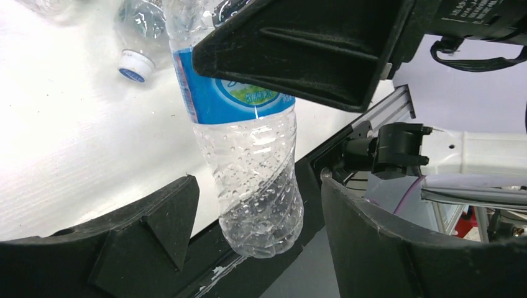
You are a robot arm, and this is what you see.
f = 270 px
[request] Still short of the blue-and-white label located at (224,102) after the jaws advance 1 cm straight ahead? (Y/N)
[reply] Y.
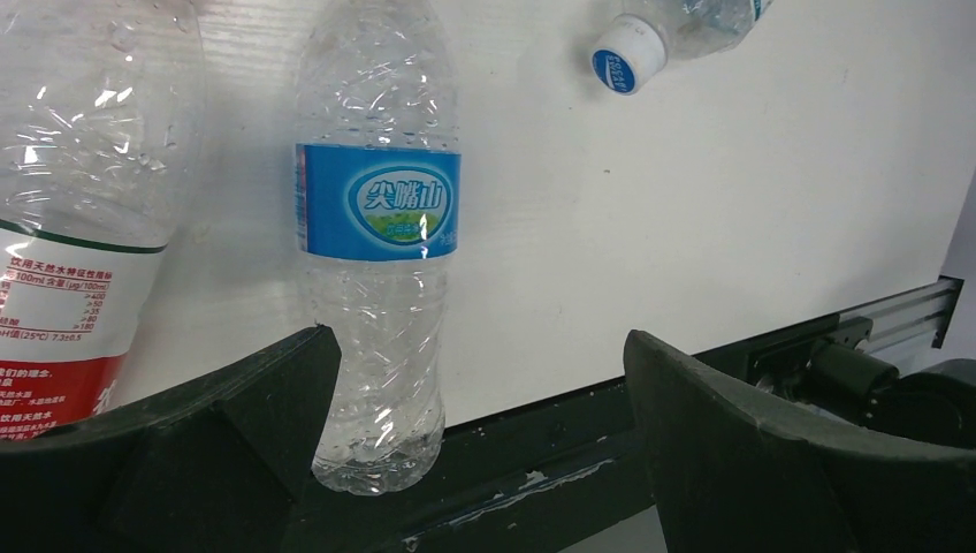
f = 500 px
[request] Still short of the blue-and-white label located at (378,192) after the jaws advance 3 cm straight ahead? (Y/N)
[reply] Y.
